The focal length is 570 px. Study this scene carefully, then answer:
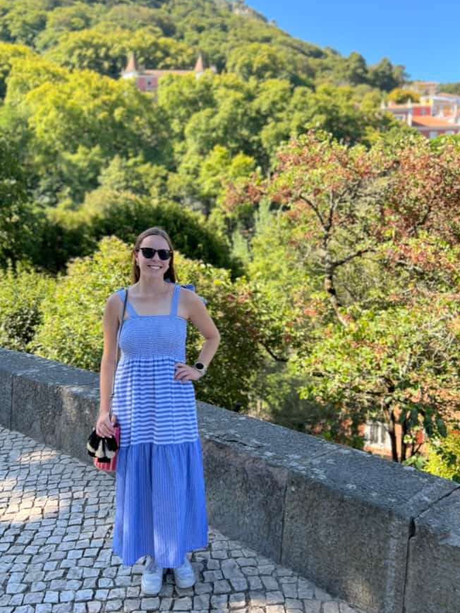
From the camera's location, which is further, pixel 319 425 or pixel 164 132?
pixel 164 132

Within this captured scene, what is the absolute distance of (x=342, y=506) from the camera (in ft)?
7.94

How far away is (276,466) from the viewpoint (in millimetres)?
2705

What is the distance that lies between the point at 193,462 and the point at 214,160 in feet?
178

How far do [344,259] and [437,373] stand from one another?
3.84 metres

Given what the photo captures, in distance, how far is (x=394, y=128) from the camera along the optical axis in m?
39.9

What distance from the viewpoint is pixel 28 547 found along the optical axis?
2852mm

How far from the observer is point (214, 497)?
3.03 metres

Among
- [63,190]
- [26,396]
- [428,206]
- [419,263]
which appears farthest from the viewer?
[63,190]

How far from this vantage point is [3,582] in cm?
257

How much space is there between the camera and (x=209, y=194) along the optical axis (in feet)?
169

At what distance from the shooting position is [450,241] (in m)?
9.07

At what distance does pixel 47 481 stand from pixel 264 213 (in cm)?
3048

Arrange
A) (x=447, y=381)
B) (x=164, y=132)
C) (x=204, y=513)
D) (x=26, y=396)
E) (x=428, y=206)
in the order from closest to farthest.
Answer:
1. (x=204, y=513)
2. (x=26, y=396)
3. (x=447, y=381)
4. (x=428, y=206)
5. (x=164, y=132)

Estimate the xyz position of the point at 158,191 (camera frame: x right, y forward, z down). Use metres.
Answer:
(-6.49, 50.99, -10.43)

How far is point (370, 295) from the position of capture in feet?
32.7

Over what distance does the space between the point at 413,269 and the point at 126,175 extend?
4628 centimetres

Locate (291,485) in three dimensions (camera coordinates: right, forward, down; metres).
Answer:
(0.29, 2.63, 0.83)

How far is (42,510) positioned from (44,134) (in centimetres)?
5982

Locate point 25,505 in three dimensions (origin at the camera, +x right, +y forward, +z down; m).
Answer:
(-1.18, 3.29, 1.15)

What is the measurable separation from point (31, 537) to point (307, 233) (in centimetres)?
852

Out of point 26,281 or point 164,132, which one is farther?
point 164,132

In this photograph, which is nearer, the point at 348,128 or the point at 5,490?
the point at 5,490
